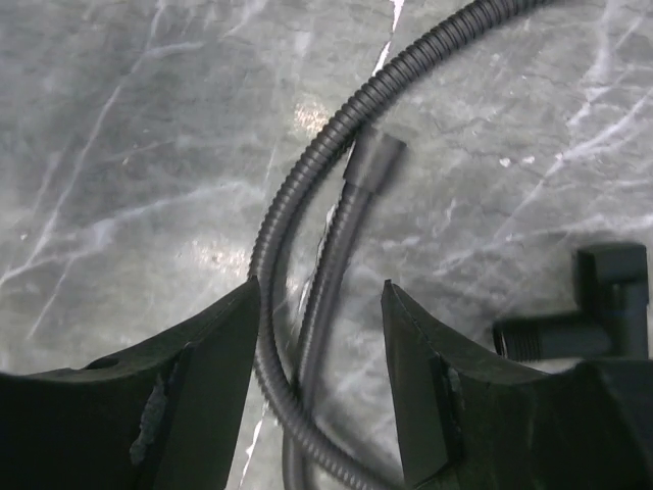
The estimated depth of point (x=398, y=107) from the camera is 18.6cm.
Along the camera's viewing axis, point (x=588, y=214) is 18.4cm out.
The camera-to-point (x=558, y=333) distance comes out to 17.6cm.
